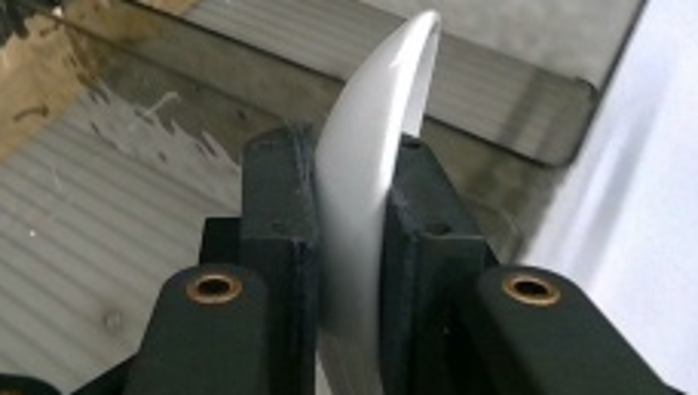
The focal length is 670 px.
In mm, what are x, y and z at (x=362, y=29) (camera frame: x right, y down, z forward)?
(8, -103, 404)

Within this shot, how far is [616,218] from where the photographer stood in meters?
0.329

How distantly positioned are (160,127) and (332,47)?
0.441 feet

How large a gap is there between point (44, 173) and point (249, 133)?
0.402ft

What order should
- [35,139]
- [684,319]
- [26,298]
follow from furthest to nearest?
[35,139] > [684,319] > [26,298]

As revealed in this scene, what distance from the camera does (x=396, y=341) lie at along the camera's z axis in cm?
8.5

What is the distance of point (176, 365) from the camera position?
0.200 feet

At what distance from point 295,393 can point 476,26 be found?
1.120ft

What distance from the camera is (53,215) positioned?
301mm

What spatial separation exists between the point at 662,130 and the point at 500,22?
102mm

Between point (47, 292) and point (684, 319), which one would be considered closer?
point (47, 292)

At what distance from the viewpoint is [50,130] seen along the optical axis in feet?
1.092

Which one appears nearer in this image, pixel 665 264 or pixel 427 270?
pixel 427 270

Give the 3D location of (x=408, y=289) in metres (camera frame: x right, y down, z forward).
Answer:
(0.007, 0.011, 0.082)

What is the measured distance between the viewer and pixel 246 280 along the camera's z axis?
74mm

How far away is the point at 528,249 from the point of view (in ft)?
1.004

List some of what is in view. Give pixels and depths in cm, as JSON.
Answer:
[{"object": "spoon", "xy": [375, 142], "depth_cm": 9.6}]

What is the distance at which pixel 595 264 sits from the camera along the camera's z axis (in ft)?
1.023
